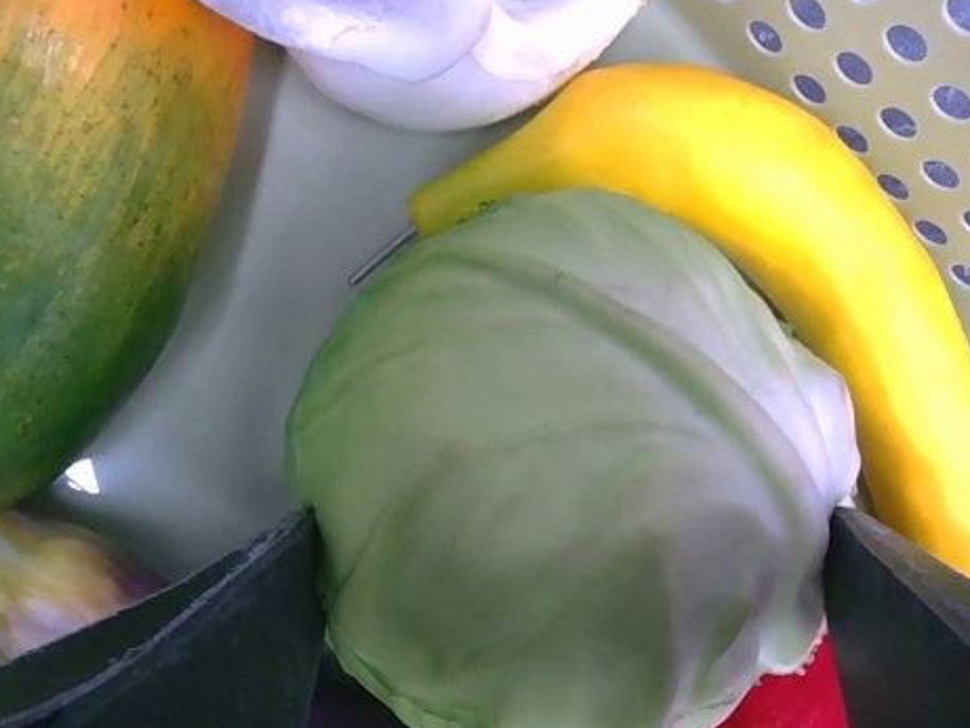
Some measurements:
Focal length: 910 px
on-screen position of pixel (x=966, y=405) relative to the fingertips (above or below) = above
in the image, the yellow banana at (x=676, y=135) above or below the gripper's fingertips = above
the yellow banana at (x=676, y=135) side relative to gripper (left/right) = right
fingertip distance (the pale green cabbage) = 30 millimetres
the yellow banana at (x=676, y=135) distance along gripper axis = 72 millimetres
